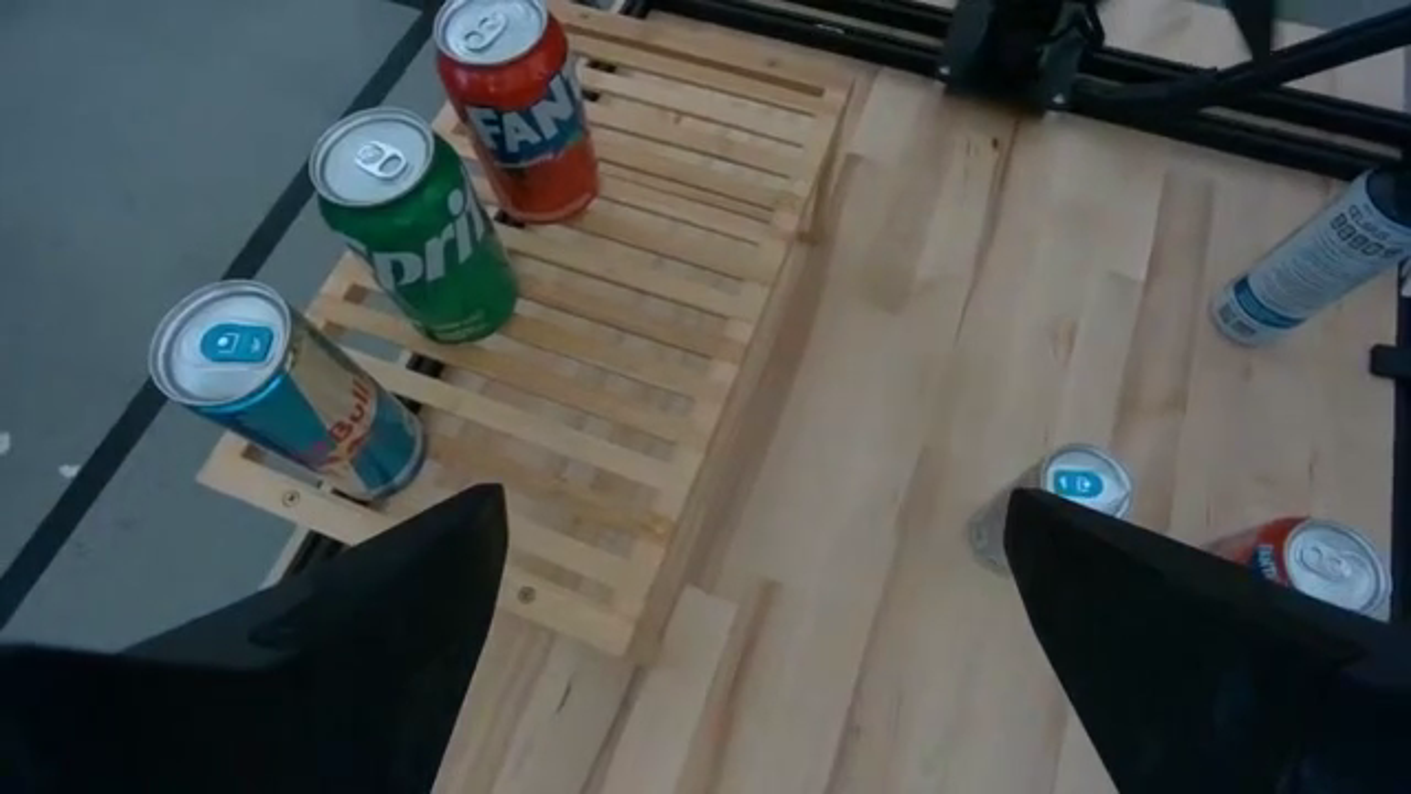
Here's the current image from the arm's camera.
Which way must the slim can at (243, 362) move to be centred horizontally in the photo, right or left?
Right
Which side of the image should the green aluminium can at (400, 206) move toward to become horizontally centred?
Right
I need to know whether the slim can at (243, 362) is narrow enough for fingers that open to 2 cm. Is it? Reply YES or NO.
NO
In the robot's view, is the green aluminium can at (400, 206) narrower than 10 cm? Reply YES or NO.
YES
The green aluminium can at (400, 206) won't move. To reach it, does the slim can at (243, 362) go up or down in the image?
Up
